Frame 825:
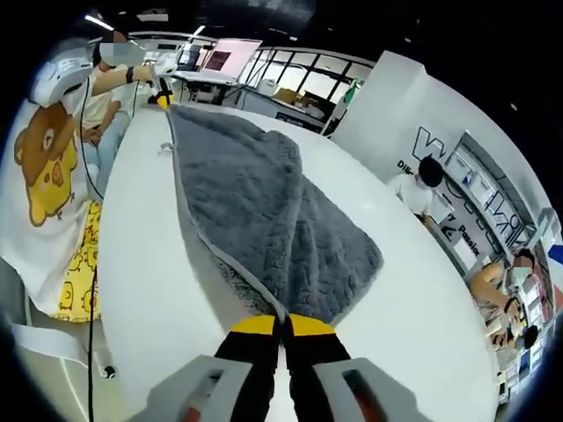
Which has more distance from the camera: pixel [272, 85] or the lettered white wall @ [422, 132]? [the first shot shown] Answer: pixel [272, 85]
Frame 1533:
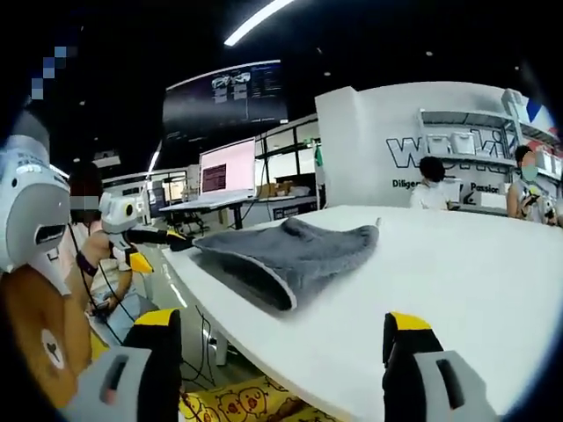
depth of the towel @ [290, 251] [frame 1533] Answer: about 15.2 in
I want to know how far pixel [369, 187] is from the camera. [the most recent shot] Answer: about 108.4 in
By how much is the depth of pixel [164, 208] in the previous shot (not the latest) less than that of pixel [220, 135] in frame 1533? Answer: 21.6 in
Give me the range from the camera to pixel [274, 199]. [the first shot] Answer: about 11.9 in
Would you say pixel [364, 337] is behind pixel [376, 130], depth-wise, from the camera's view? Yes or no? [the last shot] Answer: no
